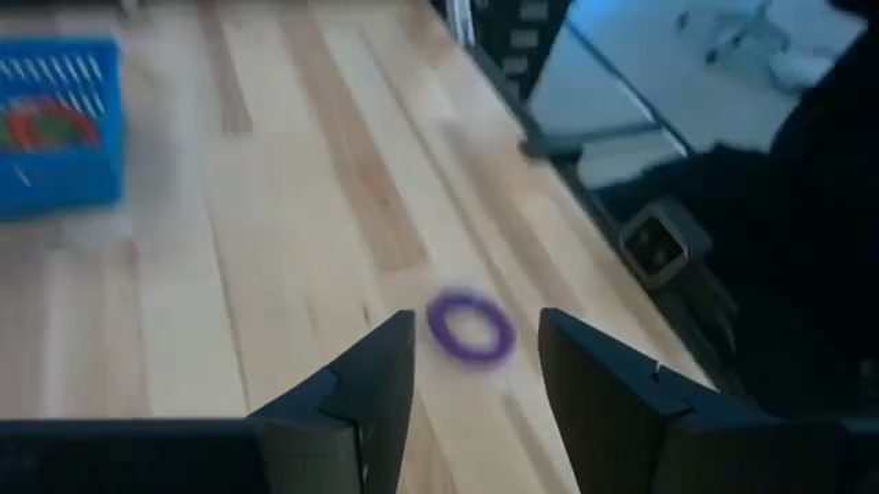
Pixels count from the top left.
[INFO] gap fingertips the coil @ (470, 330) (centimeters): 17.9
